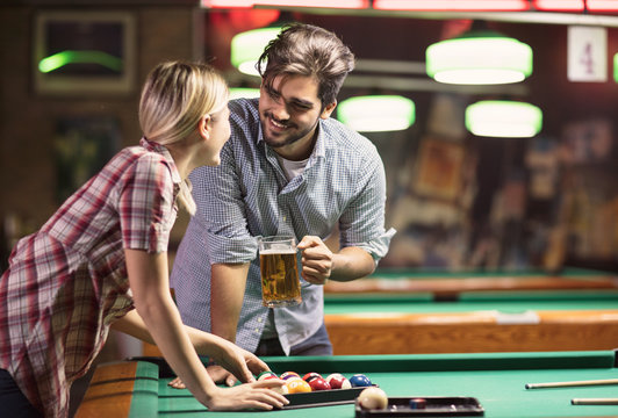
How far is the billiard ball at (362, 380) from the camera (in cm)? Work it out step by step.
Edges: (349, 381), (371, 380)
Real span ≈ 5.8 cm
Apparent span = √((371 - 349)² + (381 - 380)²) = 22 px
Focal length ≈ 750 px
Depth = focal length × real span / apparent span = 750 × 5.8 / 22 = 197.7 cm
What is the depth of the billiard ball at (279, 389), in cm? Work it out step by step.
Edges: (272, 389), (288, 389)
Real span ≈ 4.2 cm
Apparent span = 288 - 272 = 16 px
Depth = focal length × real span / apparent span = 750 × 4.2 / 16 = 196.9 cm
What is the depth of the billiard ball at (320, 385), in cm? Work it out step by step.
Edges: (308, 384), (328, 383)
Real span ≈ 5.2 cm
Apparent span = √((328 - 308)² + (384 - 383)²) = 20 px
Depth = focal length × real span / apparent span = 750 × 5.2 / 20 = 195.0 cm
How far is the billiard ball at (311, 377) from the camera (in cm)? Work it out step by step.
Edges: (302, 379), (321, 375)
Real span ≈ 5.1 cm
Apparent span = √((321 - 302)² + (379 - 375)²) = 19 px
Depth = focal length × real span / apparent span = 750 × 5.1 / 19 = 201.3 cm
